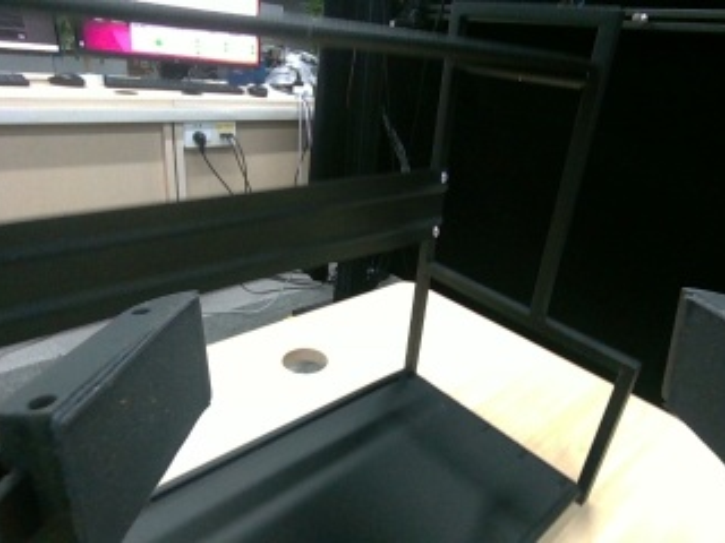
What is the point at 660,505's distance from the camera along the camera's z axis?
15.92 inches

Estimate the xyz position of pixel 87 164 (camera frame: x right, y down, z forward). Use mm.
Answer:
(-771, -303, 1435)

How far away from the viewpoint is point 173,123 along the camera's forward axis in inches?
60.88

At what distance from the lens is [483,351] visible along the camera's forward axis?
0.602m

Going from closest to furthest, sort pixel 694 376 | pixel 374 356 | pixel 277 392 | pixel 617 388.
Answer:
pixel 694 376 < pixel 617 388 < pixel 277 392 < pixel 374 356

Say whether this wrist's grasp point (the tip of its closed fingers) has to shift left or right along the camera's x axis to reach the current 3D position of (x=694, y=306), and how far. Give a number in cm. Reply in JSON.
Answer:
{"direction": "right", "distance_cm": 4.4}

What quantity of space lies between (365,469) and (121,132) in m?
1.383

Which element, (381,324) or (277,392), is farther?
(381,324)

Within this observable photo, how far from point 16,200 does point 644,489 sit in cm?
153.8

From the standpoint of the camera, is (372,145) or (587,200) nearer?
(587,200)

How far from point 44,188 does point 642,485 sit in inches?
60.16

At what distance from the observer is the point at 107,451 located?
0.065 metres

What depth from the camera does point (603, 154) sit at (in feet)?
3.187

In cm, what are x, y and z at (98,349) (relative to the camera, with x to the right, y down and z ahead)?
(-3.7, 1.1, 7.2)

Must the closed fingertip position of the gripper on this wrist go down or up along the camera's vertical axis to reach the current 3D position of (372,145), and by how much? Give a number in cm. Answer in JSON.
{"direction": "up", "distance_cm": 40.3}

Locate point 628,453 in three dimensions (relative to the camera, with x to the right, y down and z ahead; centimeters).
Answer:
(25.8, 17.7, 45.7)

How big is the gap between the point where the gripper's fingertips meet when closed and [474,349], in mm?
518

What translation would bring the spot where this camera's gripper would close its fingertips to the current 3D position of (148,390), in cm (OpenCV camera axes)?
(-4.9, 1.0, -3.8)

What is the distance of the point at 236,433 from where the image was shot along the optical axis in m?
0.457

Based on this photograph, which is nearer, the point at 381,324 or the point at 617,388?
the point at 617,388

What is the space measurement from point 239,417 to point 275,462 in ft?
0.260

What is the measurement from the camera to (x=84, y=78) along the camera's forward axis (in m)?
1.668

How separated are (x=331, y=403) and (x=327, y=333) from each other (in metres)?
0.157

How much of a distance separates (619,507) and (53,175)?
1520 mm

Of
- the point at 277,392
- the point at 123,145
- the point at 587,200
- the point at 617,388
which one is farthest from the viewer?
the point at 123,145

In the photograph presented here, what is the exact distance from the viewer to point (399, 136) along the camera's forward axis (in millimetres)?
1523

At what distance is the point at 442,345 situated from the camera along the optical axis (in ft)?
2.000
